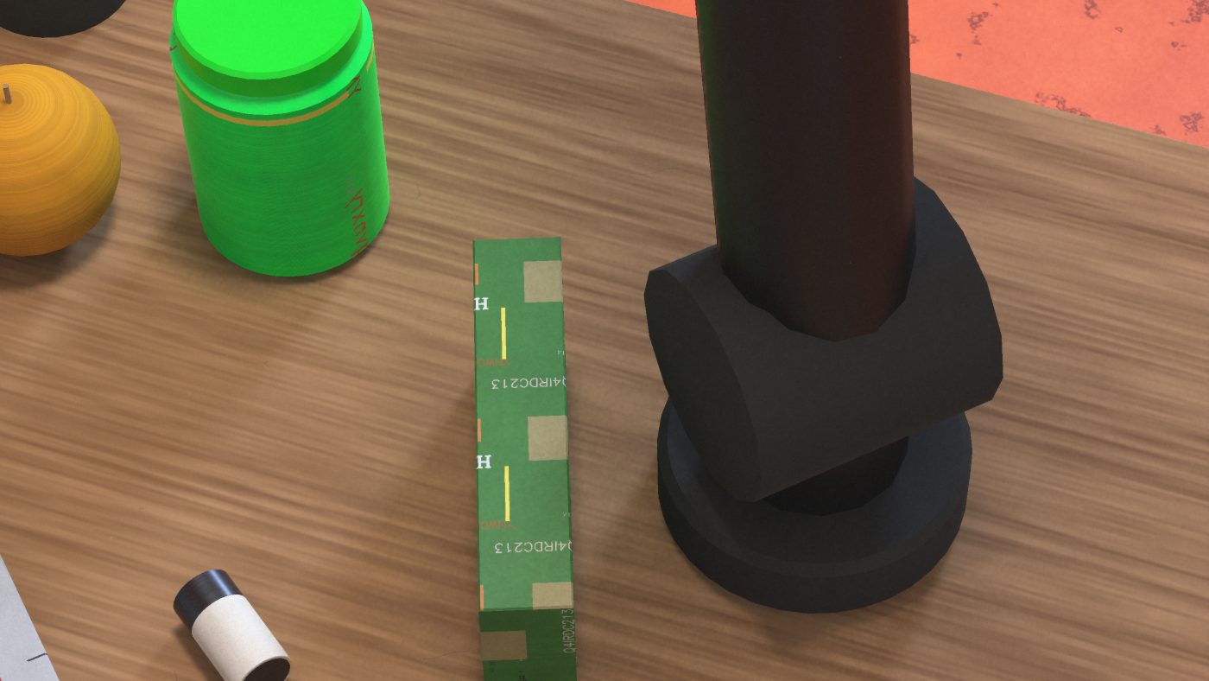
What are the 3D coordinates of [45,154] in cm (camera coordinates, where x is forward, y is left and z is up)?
(139.0, 23.7, 7.9)

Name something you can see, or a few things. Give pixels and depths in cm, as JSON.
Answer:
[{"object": "battery", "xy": [230, 630], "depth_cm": 129.9}]

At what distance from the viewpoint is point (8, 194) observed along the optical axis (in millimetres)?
1390

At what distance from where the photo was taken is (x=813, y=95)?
1147mm

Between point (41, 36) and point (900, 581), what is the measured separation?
490 millimetres

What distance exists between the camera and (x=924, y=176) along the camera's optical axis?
1.465 meters

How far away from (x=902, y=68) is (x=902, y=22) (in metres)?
0.021

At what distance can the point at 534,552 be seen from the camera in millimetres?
1243

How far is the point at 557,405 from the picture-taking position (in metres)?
1.284

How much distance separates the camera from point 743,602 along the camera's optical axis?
1334 millimetres

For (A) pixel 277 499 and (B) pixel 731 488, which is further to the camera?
(A) pixel 277 499

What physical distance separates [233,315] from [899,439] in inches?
12.44

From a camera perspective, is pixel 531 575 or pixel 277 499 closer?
pixel 531 575

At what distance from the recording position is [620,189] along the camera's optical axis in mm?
1463

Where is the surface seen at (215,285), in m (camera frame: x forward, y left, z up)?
(1.435, 0.170, 0.024)

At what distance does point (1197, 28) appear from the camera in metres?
2.403

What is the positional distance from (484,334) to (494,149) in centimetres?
19.2
